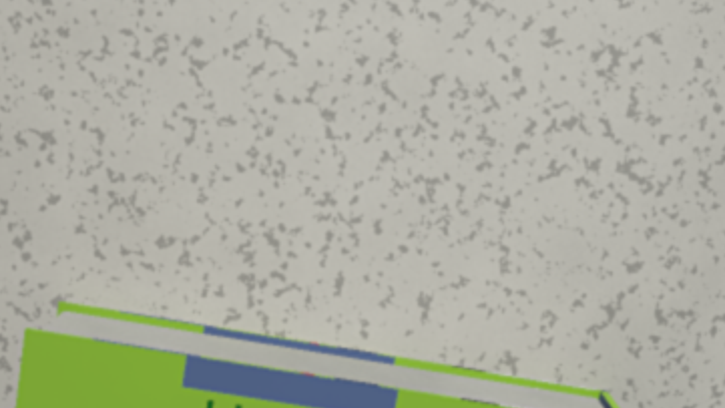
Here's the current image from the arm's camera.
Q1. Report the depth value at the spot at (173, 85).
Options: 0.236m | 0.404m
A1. 0.236m

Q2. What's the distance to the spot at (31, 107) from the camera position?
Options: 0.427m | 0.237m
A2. 0.237m

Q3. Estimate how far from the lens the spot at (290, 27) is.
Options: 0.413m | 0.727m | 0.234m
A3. 0.234m

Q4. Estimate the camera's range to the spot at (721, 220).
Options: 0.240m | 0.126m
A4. 0.240m

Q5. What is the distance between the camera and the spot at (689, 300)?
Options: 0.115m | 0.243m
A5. 0.243m

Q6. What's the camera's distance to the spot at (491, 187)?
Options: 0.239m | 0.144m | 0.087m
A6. 0.239m

